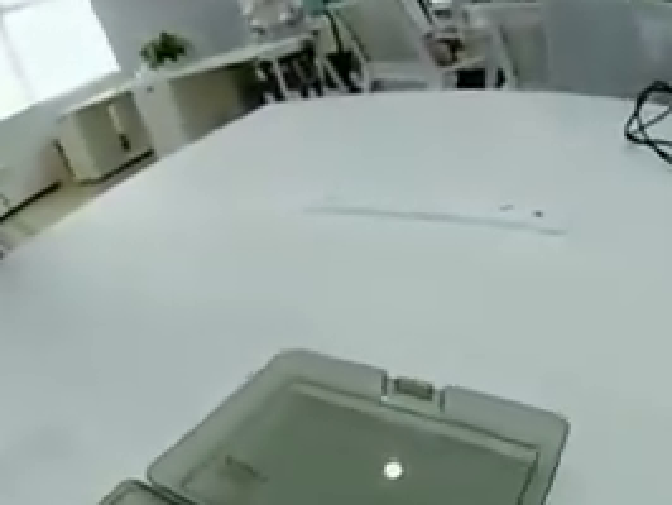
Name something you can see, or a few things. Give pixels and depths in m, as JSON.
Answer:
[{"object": "box", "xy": [362, 483], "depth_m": 0.214}]

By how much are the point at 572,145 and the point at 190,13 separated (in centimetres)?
591.2

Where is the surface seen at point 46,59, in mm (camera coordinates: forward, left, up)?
(4411, 2557, 2031)

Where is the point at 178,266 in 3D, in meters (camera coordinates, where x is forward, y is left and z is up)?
(0.518, 0.156, -0.012)

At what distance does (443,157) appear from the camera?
2.183ft

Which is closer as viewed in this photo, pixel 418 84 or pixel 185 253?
pixel 185 253

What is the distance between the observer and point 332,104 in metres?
1.130

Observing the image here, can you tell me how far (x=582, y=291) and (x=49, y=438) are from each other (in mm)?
393

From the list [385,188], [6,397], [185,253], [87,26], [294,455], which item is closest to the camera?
[294,455]

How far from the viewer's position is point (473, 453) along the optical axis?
0.728 feet

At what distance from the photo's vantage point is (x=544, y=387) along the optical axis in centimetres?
28.4

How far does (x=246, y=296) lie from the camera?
0.432 meters

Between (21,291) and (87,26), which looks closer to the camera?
(21,291)

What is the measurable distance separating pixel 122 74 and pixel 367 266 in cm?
544.5

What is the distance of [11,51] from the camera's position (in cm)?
413.2

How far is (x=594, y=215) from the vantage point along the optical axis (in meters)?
0.468

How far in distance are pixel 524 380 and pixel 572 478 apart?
0.074 meters

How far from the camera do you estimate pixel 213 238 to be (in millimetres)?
563
